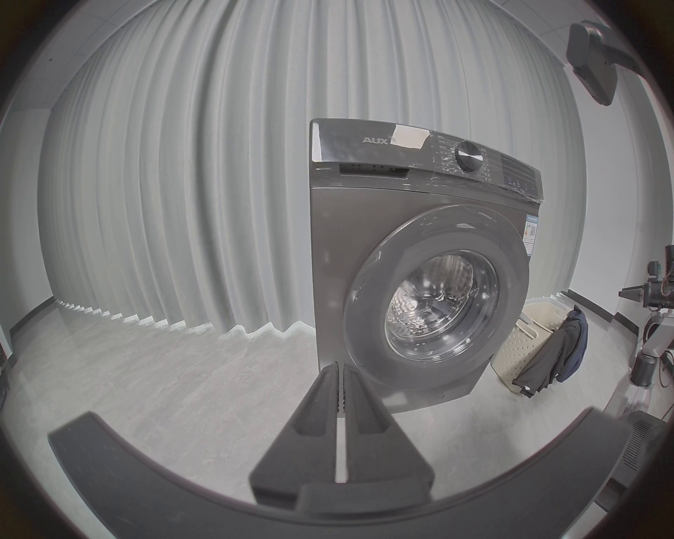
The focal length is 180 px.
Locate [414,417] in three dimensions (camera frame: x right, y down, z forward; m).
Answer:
(0.287, 0.548, 0.525)

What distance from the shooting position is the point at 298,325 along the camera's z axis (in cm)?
105.3

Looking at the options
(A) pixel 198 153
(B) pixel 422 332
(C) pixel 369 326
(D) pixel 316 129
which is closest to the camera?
(D) pixel 316 129

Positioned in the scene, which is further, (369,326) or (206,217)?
(206,217)

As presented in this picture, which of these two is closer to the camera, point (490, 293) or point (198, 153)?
point (490, 293)

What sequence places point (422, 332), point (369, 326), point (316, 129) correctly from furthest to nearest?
point (422, 332)
point (369, 326)
point (316, 129)

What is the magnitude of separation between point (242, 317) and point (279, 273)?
0.35 metres

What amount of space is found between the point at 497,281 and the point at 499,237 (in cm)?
12.0

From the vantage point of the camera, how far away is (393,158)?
0.893 ft

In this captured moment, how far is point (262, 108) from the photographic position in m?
0.61

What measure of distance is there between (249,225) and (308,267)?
361 mm

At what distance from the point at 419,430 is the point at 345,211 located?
0.74 metres

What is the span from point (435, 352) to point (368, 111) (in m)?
1.01

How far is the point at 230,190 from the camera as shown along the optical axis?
0.73m

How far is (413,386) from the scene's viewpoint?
42.3cm

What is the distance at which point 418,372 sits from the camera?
1.366 ft

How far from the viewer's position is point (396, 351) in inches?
16.19

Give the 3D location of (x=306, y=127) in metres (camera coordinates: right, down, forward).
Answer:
(-0.129, -0.618, 0.669)

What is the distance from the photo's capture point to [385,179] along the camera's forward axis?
11.48 inches

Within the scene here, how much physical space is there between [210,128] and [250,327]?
1.08 metres

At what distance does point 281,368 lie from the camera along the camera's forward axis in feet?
2.50

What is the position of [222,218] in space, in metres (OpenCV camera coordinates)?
(-0.545, -0.241, 0.766)

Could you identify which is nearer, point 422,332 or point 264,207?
point 422,332
